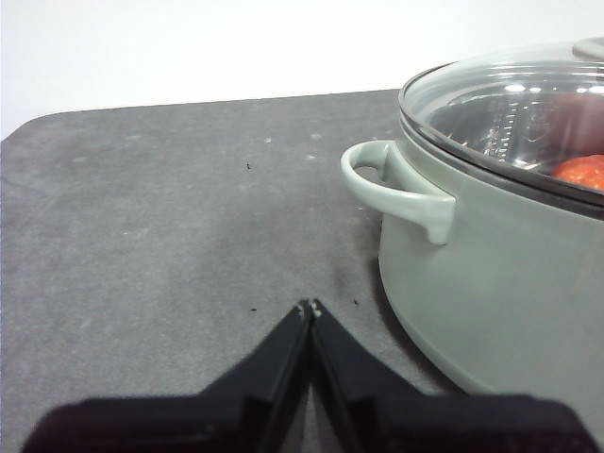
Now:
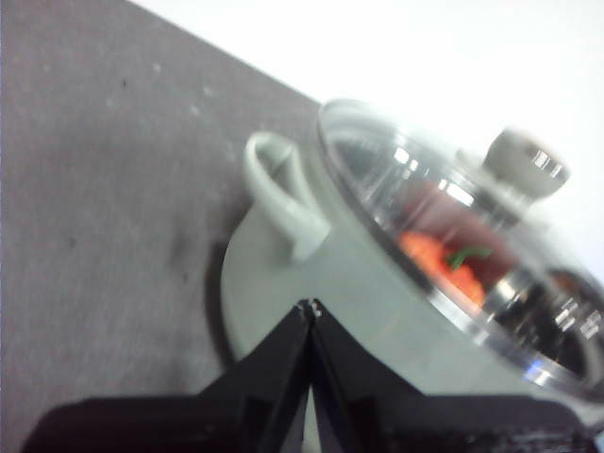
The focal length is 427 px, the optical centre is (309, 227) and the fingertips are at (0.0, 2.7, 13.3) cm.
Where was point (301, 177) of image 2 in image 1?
[408, 167]
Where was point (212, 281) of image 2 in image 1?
[382, 297]
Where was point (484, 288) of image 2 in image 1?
out of view
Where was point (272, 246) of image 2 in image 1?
[412, 241]
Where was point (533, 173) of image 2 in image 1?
out of view
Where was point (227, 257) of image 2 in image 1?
[382, 269]
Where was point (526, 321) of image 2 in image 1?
out of view
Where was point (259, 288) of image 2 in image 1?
[419, 286]
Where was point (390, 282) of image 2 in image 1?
[563, 220]
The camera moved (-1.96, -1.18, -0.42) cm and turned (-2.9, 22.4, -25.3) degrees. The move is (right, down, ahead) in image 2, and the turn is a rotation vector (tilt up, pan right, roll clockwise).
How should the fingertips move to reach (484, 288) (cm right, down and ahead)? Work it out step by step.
Match in image 1: out of view, so can't triangulate
Depth ≈ 33.4 cm
Right of the camera = (x - centre x) * depth / focal length = (484 - 309) * 33.4 / 427 = 13.7 cm
Down from the camera = (y - centre y) * depth / focal length = (288 - 227) * 33.4 / 427 = 4.8 cm
Offset = (right, down, depth) - fingertips = (13.7, 4.8, 33.4) - (0.0, 2.7, 13.3) = (13.7, 2.1, 20.1) cm
Between the fingers? no
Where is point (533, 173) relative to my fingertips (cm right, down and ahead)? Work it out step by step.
Match in image 1: out of view, so can't triangulate
Depth ≈ 23.8 cm
Right of the camera = (x - centre x) * depth / focal length = (533 - 309) * 23.8 / 427 = 12.5 cm
Down from the camera = (y - centre y) * depth / focal length = (173 - 227) * 23.8 / 427 = -3.0 cm
Offset = (right, down, depth) - fingertips = (12.5, -3.0, 23.8) - (0.0, 2.7, 13.3) = (12.5, -5.7, 10.5) cm
Between the fingers? no
